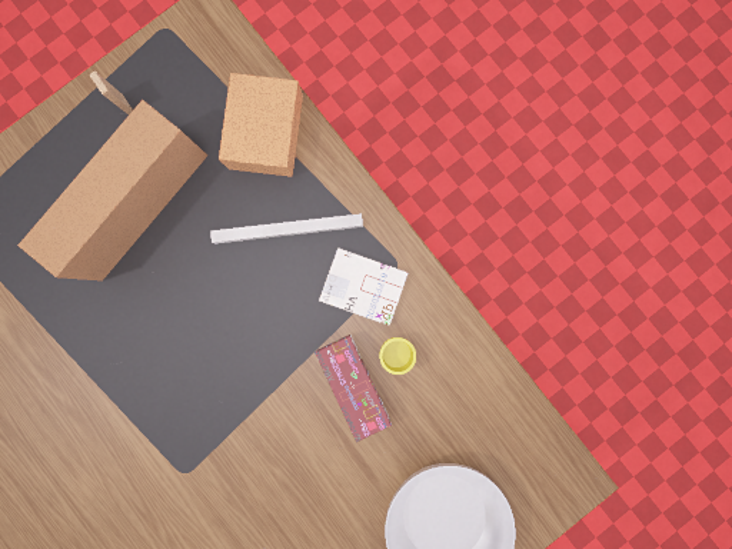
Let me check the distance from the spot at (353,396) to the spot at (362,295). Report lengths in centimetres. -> Around 10.4 cm
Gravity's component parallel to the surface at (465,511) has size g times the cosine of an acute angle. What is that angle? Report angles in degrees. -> Around 90°
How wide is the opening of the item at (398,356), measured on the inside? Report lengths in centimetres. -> Around 3.1 cm
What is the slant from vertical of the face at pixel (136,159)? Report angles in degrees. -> Around 90°
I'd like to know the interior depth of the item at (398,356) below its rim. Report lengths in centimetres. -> Around 2.3 cm
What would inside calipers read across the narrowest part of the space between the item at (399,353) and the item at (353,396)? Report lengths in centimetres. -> Around 1.7 cm
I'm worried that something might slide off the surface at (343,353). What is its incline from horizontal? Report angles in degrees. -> Around 0°
